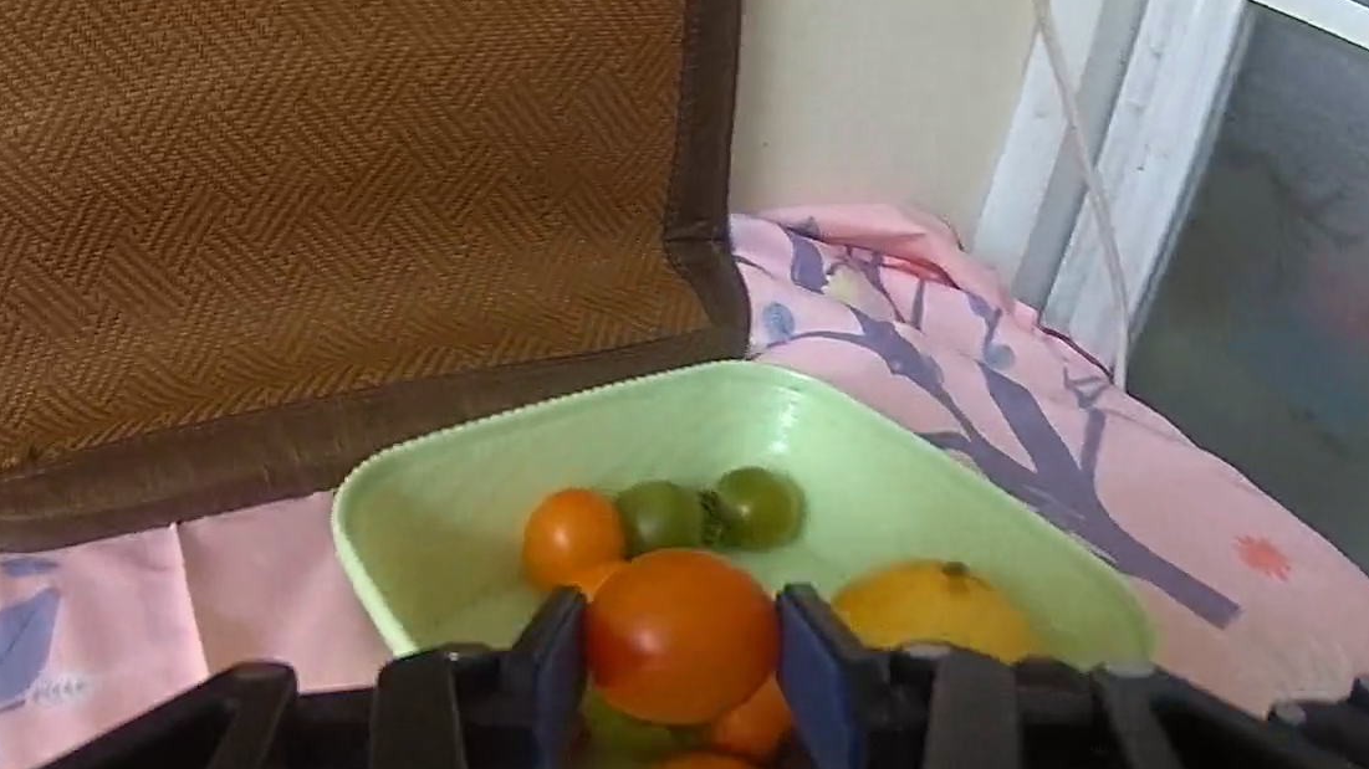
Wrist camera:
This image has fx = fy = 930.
With depth measured from the camera, does `depth(the small orange fruit near (x=573, y=536)) < depth(the orange tomato near (x=682, y=635))` hold?
A) yes B) no
Answer: B)
Imagine wiping the image blank with a sideways stroke beginning at the left border. Does the green tray near (x=1021, y=521) vanish ahead of the centre point?
A) yes B) no
Answer: B)
Pulled directly away from the camera, would the orange tomato near (x=682, y=635) lead the way ahead of the small orange fruit near (x=573, y=536)?
A) no B) yes
Answer: A)
